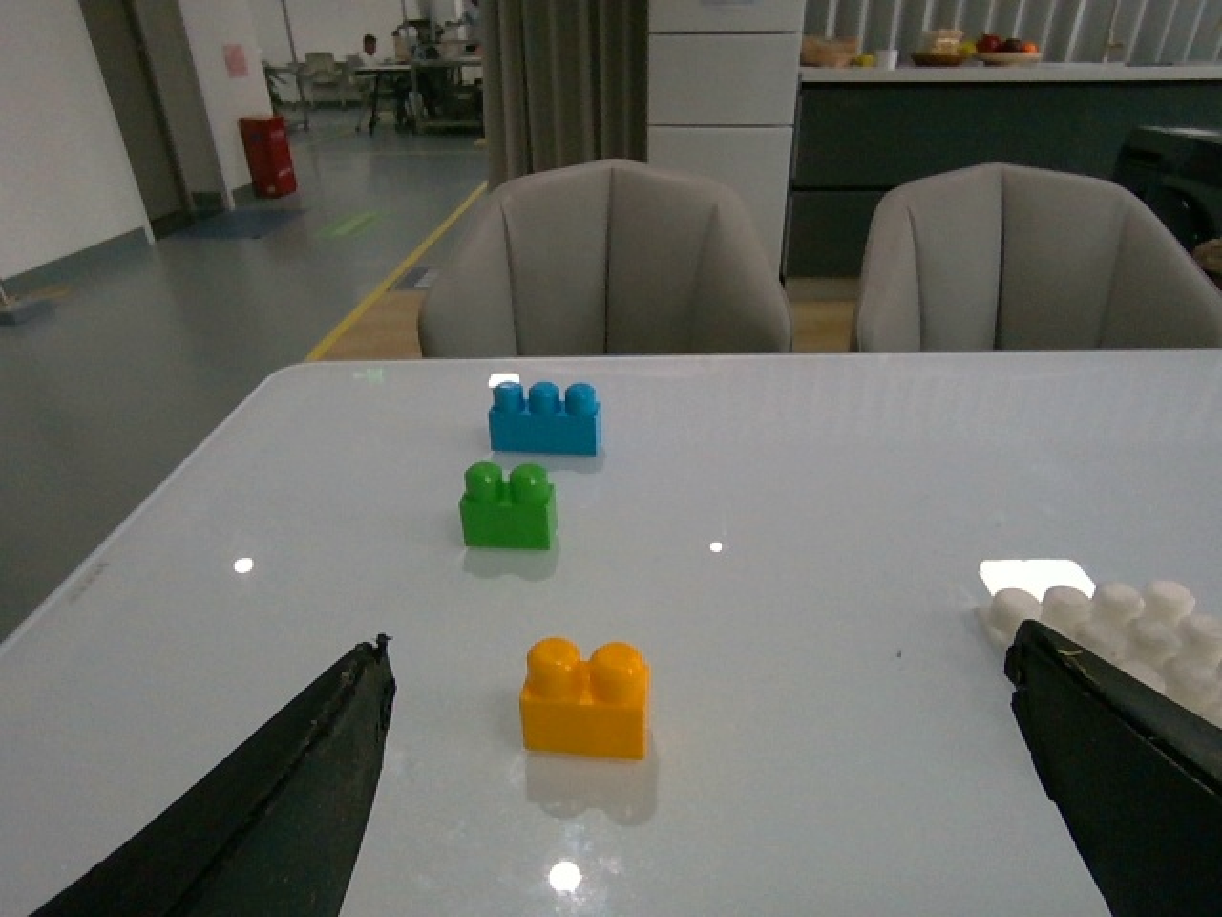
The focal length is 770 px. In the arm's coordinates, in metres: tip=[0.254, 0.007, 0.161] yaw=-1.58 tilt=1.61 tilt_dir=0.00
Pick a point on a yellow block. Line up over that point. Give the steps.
Yellow block: at (583, 696)
Where the gripper would land: below the image
Error right in the image ≈ -0.015 m
Error up in the image ≈ 0.203 m
Image right, in the arm's axes = (cos(yaw), sin(yaw)) = (cos(-1.58), sin(-1.58)) = (-0.009, -1.000)
Image up, in the arm's axes = (-sin(yaw), cos(yaw)) = (1.000, -0.009)
Move = error right · image right + error up · image up = -0.015 · (-0.009, -1.000) + 0.203 · (1.000, -0.009) = (0.203, 0.013) m
Goal = tip + move = (0.254, 0.007) + (0.203, 0.013) = (0.457, 0.020) m
Length of the move = √(0.203² + 0.013²) = 0.203 m
Lined up already (within 0.02 m)? 0.203 ≥ 0.02, so no
